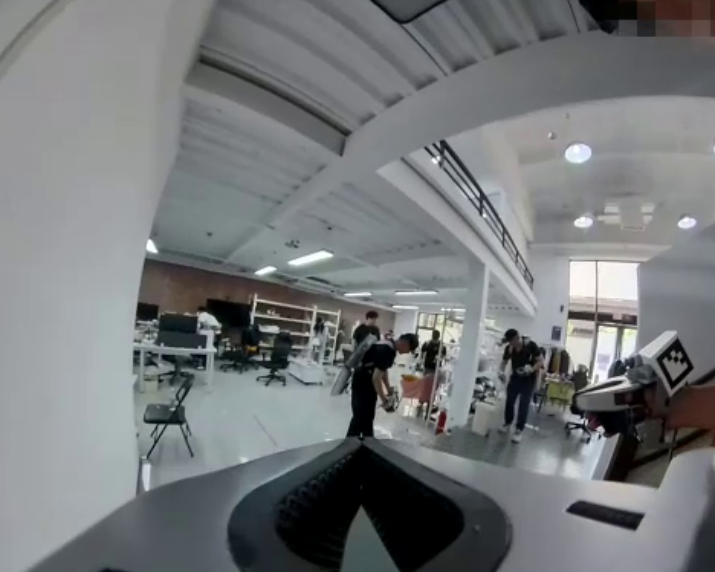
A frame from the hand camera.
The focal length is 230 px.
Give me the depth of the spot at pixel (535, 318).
Depth: 251.2 in.
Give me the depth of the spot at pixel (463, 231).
Depth: 106.0 in.
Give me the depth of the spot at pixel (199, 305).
Depth: 187.4 in.
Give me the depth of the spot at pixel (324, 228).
Depth: 138.0 in.
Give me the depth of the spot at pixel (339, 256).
Depth: 183.6 in.
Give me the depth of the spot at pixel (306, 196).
Depth: 91.3 in.
